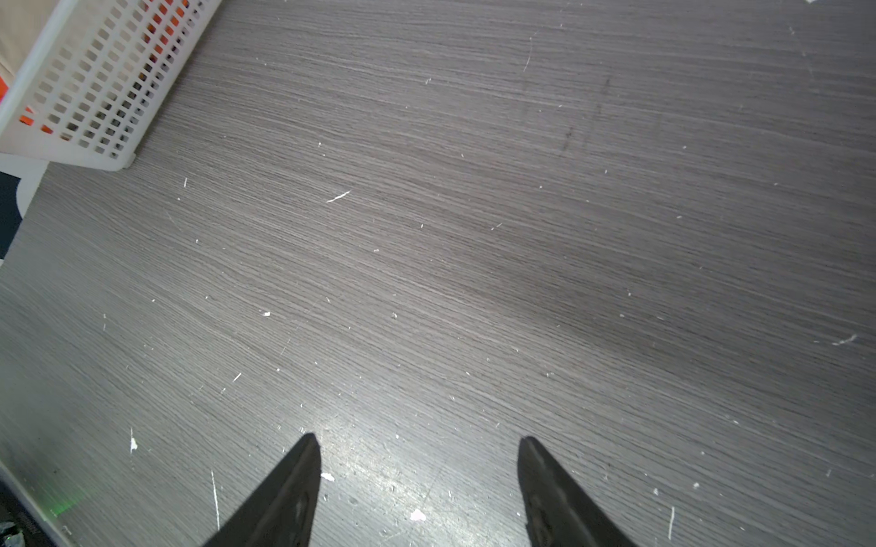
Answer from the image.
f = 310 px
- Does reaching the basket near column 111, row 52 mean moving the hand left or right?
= left
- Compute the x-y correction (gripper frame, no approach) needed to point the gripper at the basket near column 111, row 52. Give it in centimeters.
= 27.7 to the left, 13.3 up
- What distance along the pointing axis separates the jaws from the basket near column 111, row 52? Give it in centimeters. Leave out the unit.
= 27.8
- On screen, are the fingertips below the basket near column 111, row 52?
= yes
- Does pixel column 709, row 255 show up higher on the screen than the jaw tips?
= yes
